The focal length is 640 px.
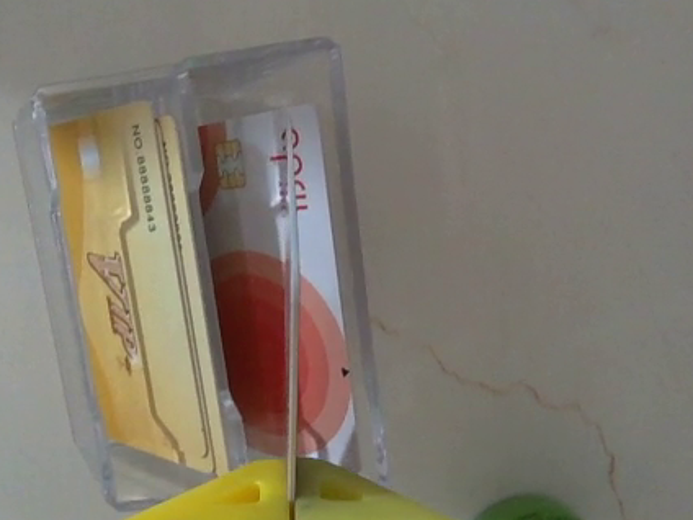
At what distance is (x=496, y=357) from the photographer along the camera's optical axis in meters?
0.216

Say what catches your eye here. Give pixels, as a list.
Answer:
- clear tray [357,296]

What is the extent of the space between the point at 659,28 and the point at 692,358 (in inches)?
4.35

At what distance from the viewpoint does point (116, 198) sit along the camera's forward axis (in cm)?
15.0

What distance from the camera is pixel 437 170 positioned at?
8.00 inches

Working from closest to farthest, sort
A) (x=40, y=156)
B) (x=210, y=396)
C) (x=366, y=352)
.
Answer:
(x=210, y=396)
(x=40, y=156)
(x=366, y=352)

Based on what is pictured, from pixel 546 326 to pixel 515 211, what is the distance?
40mm

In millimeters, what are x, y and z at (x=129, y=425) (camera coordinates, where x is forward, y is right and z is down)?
(168, -58, 45)

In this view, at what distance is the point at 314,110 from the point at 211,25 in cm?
7.0

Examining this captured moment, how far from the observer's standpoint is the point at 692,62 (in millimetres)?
215

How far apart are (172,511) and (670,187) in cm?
20.1

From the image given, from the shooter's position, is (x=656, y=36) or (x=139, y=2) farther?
(x=656, y=36)

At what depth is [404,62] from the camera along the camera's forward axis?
0.197 metres

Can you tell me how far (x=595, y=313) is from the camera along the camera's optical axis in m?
0.221

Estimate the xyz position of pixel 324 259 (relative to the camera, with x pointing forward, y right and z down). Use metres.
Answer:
(0.140, -0.005, 0.000)

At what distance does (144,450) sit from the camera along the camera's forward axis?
0.549ft

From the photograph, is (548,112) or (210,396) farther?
(548,112)

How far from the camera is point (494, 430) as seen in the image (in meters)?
0.220
